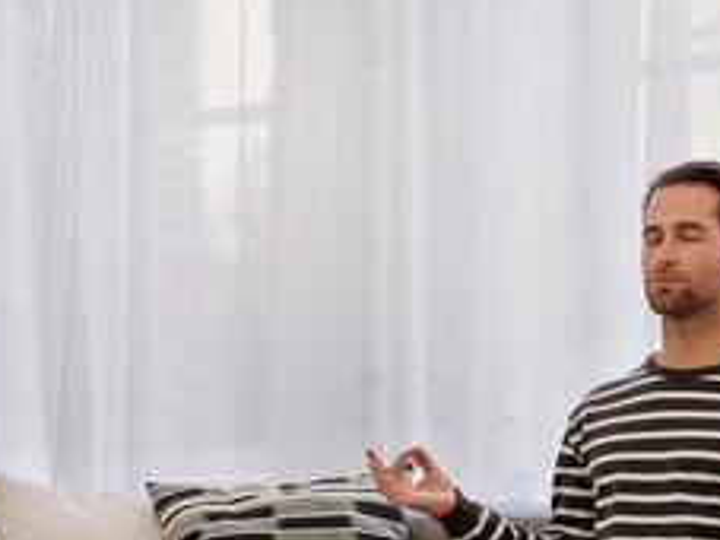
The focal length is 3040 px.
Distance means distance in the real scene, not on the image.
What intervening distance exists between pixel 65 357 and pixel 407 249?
2.31 ft

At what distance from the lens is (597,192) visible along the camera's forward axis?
16.1ft

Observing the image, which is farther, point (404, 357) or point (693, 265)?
point (404, 357)

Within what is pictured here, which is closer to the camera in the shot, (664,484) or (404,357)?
(664,484)

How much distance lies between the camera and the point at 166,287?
539 centimetres

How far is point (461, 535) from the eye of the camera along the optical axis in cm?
436

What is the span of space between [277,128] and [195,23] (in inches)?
11.3

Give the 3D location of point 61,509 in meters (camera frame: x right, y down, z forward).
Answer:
(-0.47, 0.38, 4.74)

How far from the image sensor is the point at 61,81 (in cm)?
548

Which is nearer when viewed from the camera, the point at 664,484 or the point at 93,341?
the point at 664,484

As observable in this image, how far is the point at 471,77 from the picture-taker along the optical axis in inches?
200

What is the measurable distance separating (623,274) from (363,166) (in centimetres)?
55

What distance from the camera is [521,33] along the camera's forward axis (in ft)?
16.5

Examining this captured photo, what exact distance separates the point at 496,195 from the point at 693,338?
73 cm

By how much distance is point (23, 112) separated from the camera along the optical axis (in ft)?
18.3

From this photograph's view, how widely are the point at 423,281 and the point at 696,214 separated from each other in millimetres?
847

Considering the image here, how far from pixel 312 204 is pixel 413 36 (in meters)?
0.34

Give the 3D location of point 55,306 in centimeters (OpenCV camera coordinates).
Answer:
(-55, 7, 548)

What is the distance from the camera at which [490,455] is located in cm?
497

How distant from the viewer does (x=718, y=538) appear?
4209 mm

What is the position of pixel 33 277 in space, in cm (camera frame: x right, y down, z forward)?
(-60, 1, 553)
